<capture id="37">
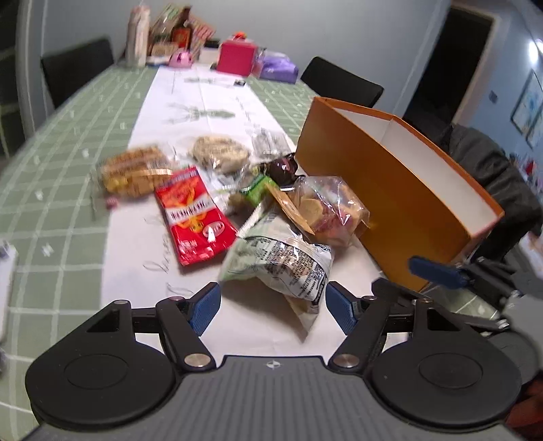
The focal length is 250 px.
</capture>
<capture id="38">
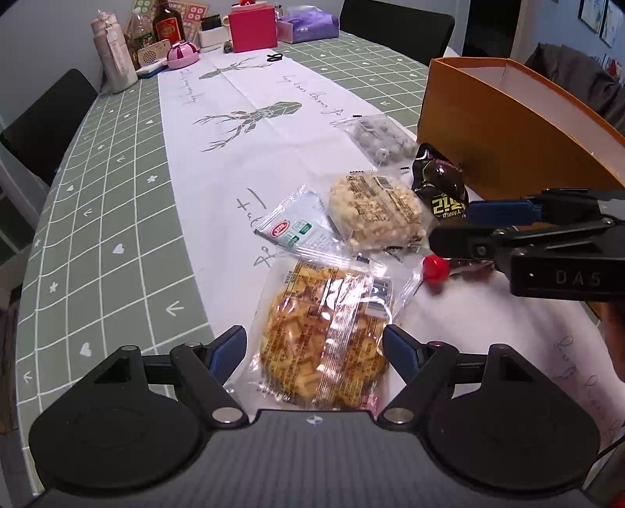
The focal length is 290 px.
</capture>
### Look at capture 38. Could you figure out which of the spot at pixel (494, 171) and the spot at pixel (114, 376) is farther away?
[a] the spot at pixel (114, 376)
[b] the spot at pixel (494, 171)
b

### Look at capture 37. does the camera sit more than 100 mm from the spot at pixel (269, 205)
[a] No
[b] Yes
b

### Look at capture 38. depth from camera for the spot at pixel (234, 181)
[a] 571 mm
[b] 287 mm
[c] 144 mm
b

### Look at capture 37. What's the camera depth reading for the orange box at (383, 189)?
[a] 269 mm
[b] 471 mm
a

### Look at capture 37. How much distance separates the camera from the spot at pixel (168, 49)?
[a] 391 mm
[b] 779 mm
b

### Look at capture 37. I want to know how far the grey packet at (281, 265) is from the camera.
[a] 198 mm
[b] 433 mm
a

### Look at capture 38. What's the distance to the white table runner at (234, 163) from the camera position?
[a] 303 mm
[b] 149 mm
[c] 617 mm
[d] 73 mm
a

